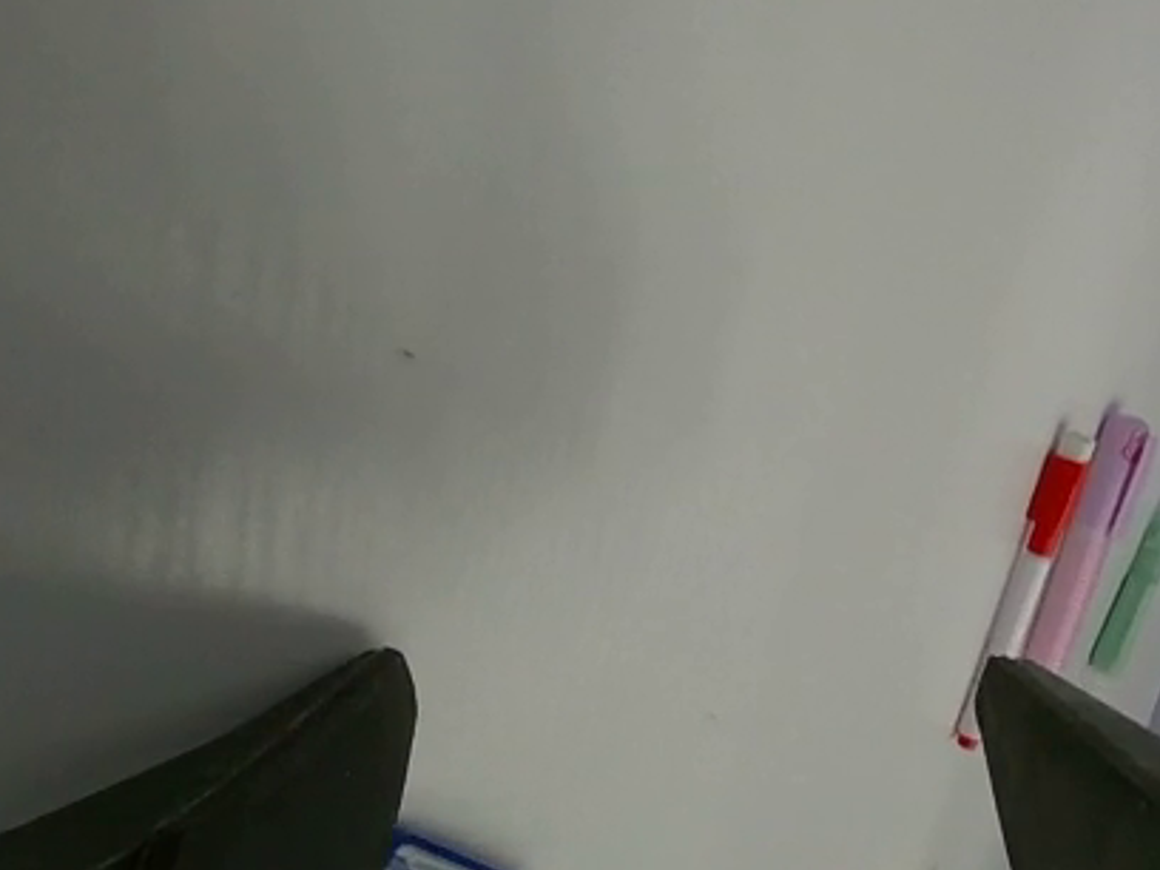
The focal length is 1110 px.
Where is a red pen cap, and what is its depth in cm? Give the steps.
Pixel: (1061, 479)
Endpoints: (1037, 552), (1076, 433)
Apparent span = √((1076 − 1037)² + (552 − 433)²) = 125 px
Physical span ≈ 4.0 cm
Depth = focal length × physical span ÷ apparent span = 1110 × 4.0 ÷ 125 = 35.5 cm
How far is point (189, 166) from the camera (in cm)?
10.7
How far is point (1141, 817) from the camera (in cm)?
9.6
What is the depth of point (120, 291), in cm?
10.5
